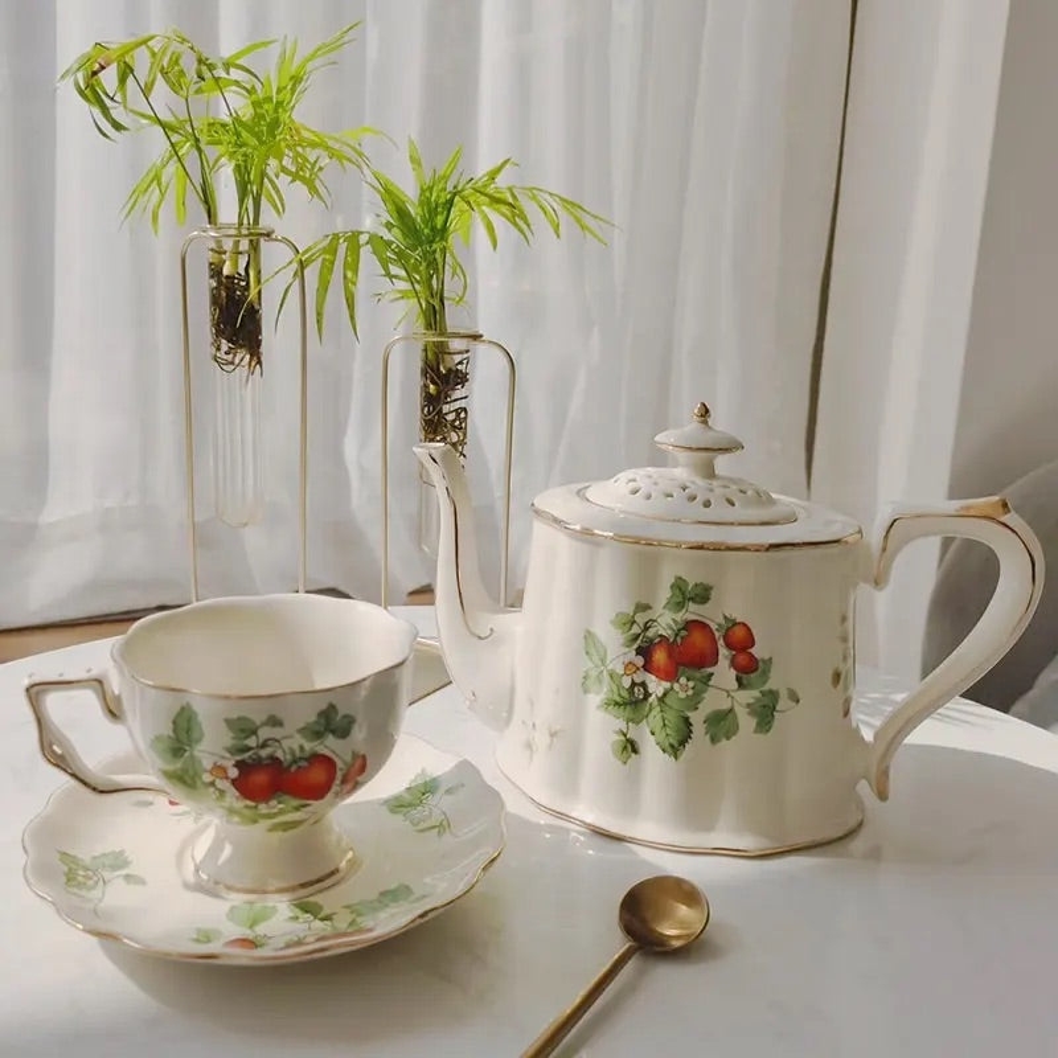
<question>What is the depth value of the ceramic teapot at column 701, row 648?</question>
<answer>62.7 cm</answer>
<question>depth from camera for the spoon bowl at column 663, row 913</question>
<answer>58.7 cm</answer>
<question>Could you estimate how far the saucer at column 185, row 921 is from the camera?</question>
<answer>56.2 cm</answer>
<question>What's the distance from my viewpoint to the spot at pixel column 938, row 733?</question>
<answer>77.0 cm</answer>
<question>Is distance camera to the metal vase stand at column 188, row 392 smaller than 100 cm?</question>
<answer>yes</answer>
